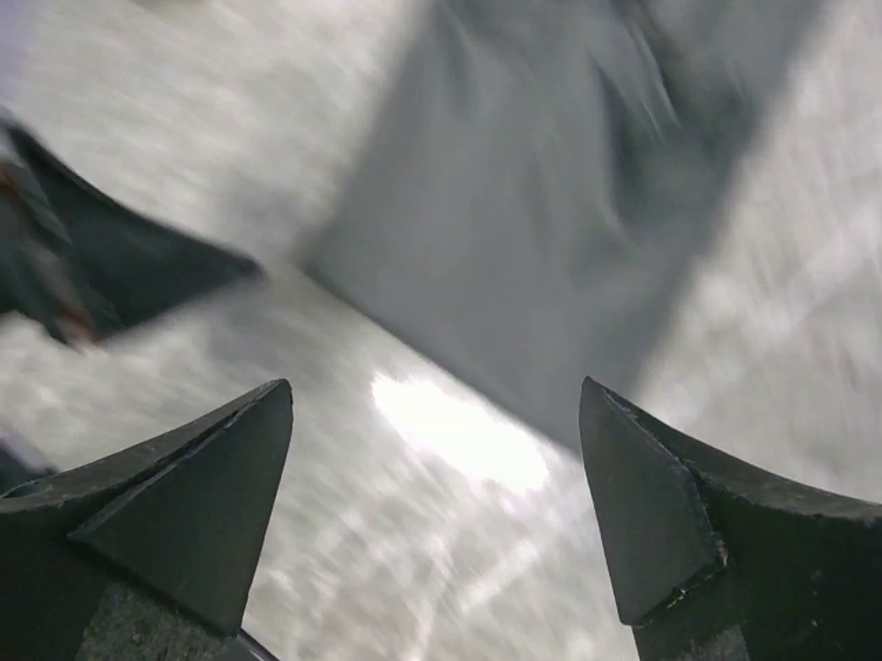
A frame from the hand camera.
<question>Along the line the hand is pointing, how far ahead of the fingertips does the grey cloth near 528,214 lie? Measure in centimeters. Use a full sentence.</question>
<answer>In the gripper's forward direction, the gap from the tips to the grey cloth near 528,214 measures 15.9 cm.</answer>
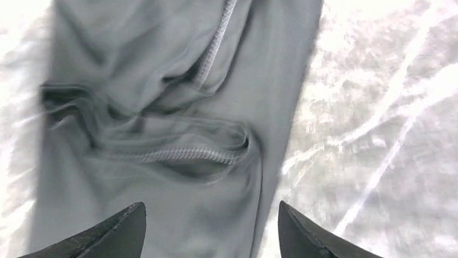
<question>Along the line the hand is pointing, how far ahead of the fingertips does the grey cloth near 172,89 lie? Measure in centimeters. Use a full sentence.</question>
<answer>In the gripper's forward direction, the gap from the tips to the grey cloth near 172,89 measures 11.7 cm.</answer>
